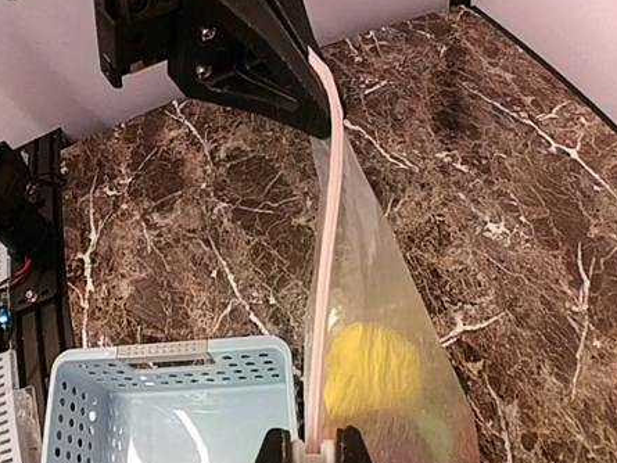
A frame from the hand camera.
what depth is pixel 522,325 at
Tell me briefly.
41.3 cm, roughly.
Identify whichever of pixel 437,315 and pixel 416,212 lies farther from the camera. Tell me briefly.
Pixel 416,212 is deeper.
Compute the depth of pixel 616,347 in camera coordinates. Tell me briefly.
The camera is 38.2 cm from pixel 616,347.
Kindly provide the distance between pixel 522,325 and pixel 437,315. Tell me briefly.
~8.3 cm
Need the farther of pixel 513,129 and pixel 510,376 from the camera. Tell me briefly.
I'd go with pixel 513,129.
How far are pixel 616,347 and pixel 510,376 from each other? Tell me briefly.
It comes to 11.4 cm.
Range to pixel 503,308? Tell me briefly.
Somewhere near 42.5 cm.
